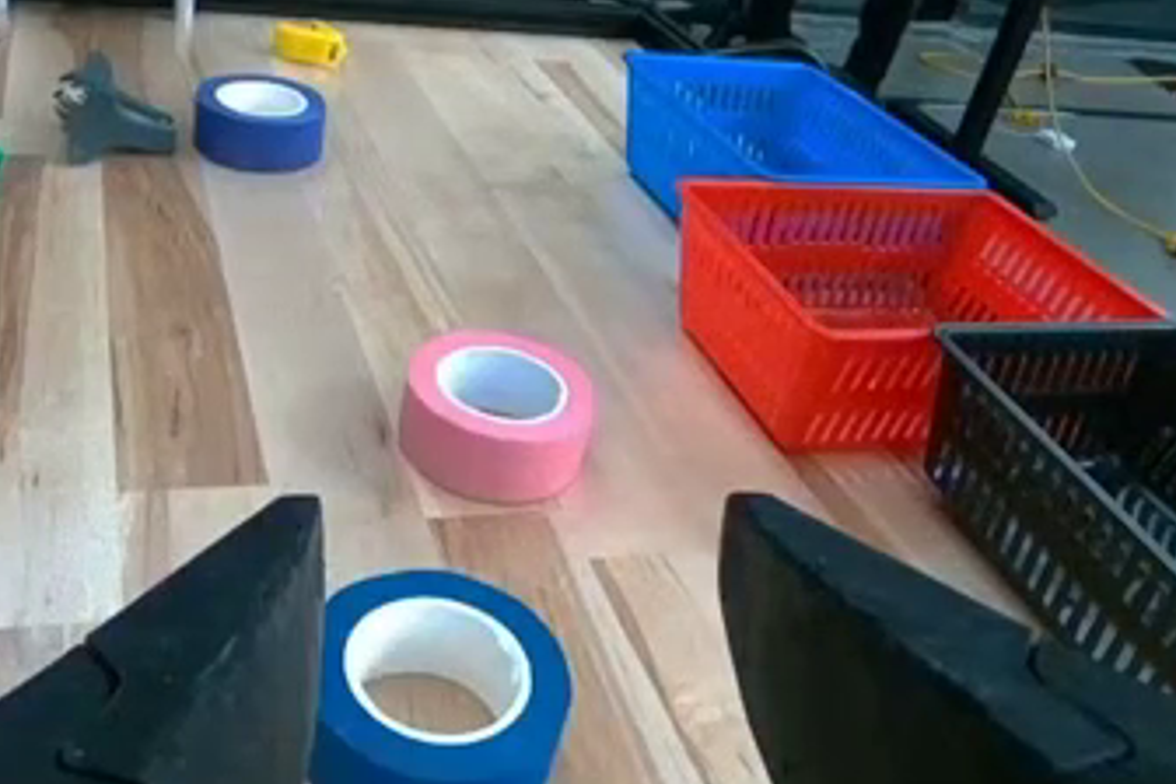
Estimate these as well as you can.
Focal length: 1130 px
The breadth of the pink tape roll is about 5.9 centimeters.
